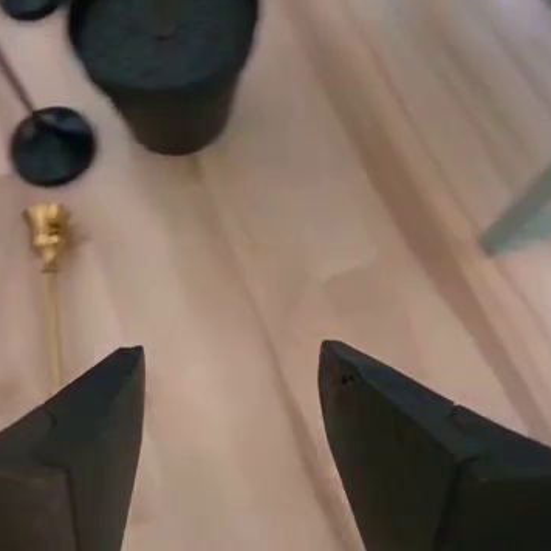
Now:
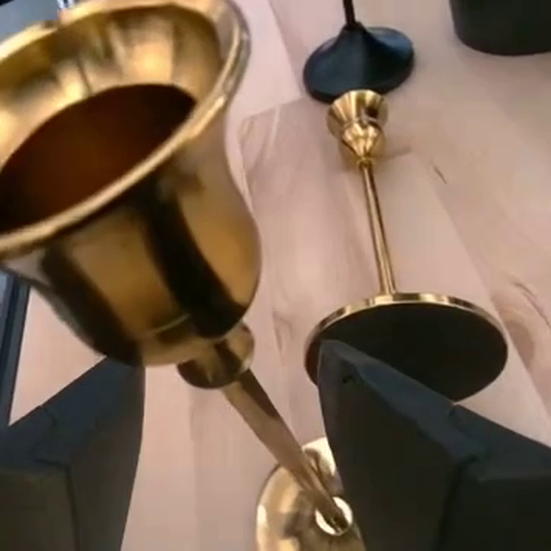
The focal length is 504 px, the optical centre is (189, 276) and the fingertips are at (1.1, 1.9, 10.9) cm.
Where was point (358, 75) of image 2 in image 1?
[53, 166]
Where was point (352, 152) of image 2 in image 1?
[40, 257]
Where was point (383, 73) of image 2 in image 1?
[72, 160]
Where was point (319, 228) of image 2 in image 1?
[24, 313]
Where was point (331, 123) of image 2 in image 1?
[27, 222]
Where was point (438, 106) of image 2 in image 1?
[109, 195]
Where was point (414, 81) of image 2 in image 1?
[95, 168]
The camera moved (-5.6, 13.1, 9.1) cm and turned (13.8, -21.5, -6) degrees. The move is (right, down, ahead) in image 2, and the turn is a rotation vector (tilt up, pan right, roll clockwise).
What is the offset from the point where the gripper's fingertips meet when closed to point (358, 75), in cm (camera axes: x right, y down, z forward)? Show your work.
Match in image 1: (53, 166)
Lens distortion: small
With the camera's turn undone = (53, 166) rotated by (-13.8, 21.5, 6) degrees = (252, 288)
Shift in y = 288 - 75 = 213 px
Pixels from centre = 288 - 276 = 12 px
Depth = (focal length * move down - pixels from centre * move ahead) / shift = (504 * 13.1 - 12 * 9.1) / 213 = (6602.4 - 109.2) / 213 = 6493.2 / 213 = 30.5 cm
Right of the camera: about 10.3 cm
Down from the camera: about -12.3 cm
From the fingertips = (right, down, depth) - fingertips = (10.3, -12.3, 30.5) - (1.1, 1.9, 10.9) = (9.2, -14.2, 19.6) cm
Between the fingers? no
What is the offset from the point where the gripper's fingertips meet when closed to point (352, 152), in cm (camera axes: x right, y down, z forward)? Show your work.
Match in image 1: (40, 257)
Lens distortion: small
With the camera's turn undone = (40, 257) rotated by (-13.8, 21.5, 6) degrees = (229, 374)
Shift in y = 374 - 152 = 222 px
Pixels from centre = 374 - 276 = 98 px
Depth = (focal length * move down - pixels from centre * move ahead) / shift = (504 * 13.1 - 98 * 9.1) / 222 = (6602.4 - 891.8) / 222 = 5710.6 / 222 = 25.7 cm
Right of the camera = (x - centre x) * depth / focal length = (352 - 189) * 25.7 / 504 = 8.3 cm
Down from the camera = (y - centre y) * depth / focal length = (152 - 276) * 25.7 / 504 = -6.3 cm
From the fingertips = (right, down, depth) - fingertips = (8.3, -6.3, 25.7) - (1.1, 1.9, 10.9) = (7.2, -8.2, 14.8) cm
Between the fingers? no
